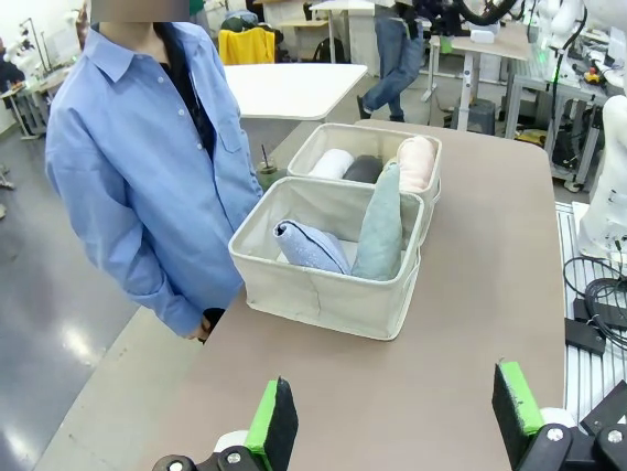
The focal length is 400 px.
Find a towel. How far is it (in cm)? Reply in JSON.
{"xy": [378, 259], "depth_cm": 64.5}
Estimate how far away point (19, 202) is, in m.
2.748
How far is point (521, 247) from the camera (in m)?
0.778
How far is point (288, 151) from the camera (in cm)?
298.7
